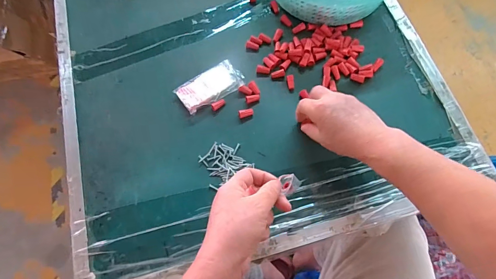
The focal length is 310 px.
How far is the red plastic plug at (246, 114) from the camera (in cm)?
49.2
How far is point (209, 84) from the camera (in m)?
0.507
